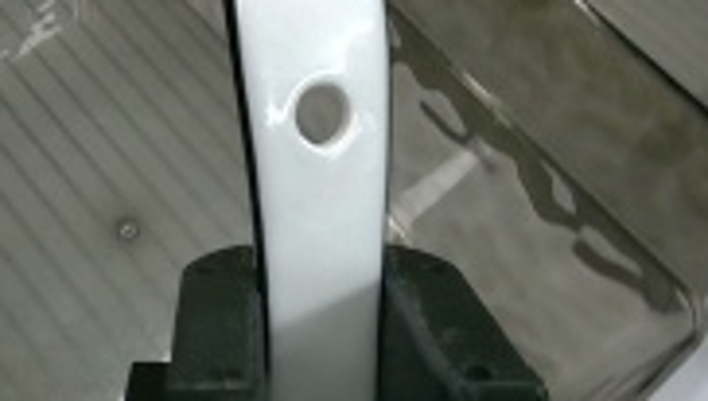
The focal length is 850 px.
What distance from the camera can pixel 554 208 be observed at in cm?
23.1

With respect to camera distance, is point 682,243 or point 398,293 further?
point 682,243

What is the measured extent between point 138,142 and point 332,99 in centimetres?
20.8

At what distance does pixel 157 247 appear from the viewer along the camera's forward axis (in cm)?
26.5

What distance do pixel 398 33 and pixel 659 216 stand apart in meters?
0.10

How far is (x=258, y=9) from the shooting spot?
0.267 feet

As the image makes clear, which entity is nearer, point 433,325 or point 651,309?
point 433,325

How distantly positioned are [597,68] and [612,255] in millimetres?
66

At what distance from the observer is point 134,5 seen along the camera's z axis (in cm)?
31.0

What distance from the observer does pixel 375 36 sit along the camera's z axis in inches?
3.36

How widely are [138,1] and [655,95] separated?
18.0cm

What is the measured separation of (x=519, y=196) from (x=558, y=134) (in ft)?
0.18

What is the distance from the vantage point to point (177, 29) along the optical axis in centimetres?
30.9

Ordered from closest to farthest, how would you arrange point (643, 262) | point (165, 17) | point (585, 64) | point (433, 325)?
1. point (433, 325)
2. point (643, 262)
3. point (585, 64)
4. point (165, 17)

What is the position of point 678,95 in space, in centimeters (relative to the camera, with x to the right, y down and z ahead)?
(8.8, -2.8, 24.9)

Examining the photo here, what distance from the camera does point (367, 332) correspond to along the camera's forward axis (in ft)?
0.30

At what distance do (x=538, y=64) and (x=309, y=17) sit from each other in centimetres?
20.6

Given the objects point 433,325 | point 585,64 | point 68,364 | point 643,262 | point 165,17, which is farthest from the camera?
point 165,17

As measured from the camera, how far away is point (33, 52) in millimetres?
289

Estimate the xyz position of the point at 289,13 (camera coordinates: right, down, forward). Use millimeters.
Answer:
(-6, -18, 82)

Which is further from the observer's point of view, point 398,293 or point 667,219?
point 667,219

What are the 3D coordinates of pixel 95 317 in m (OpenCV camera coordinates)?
(-0.079, 0.035, 0.248)

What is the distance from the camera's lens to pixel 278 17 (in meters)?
0.08
